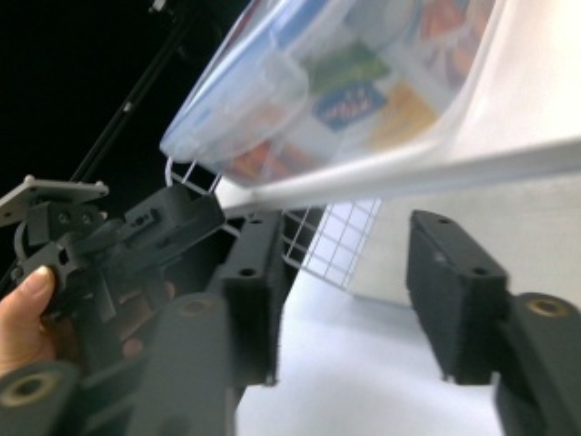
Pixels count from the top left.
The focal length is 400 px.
The container @ <336, 82> vs the spot at <407, 373>: is the first one nearer the camera? Answer: Yep
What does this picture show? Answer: A close-up view past dark gripper jaws shows a clear plastic container with colourful contents on a white shelf, with a white wire grid below and a hand holding a black device at the left.
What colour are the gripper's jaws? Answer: Black or dark grey
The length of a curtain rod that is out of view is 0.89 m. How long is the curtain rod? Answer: The curtain rod is 0.89 m long.
